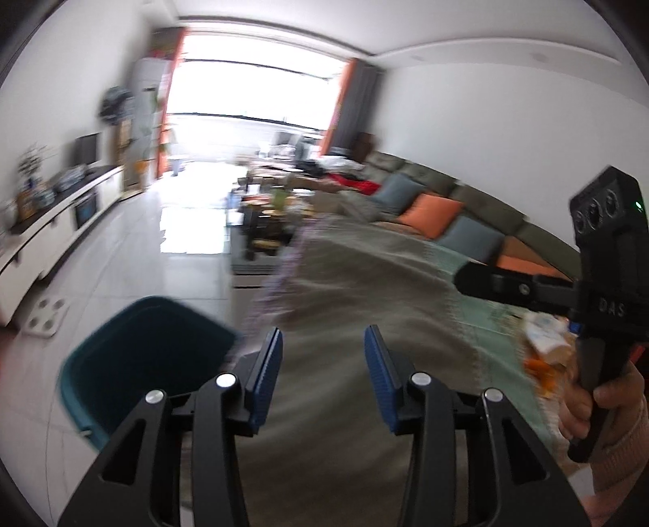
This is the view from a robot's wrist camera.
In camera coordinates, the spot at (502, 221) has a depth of 148.0 centimetres.
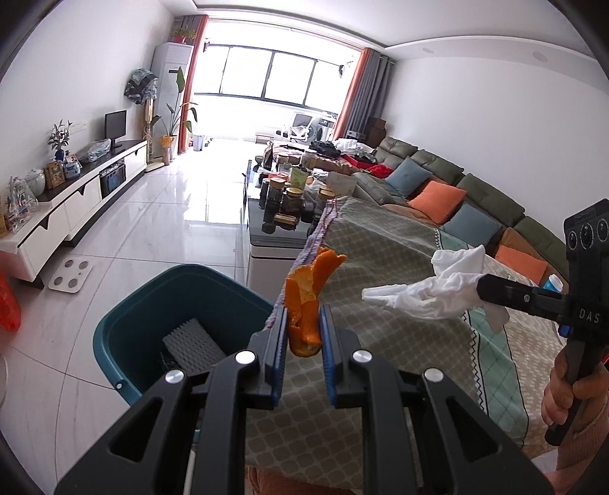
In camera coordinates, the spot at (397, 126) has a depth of 285.7 centimetres.
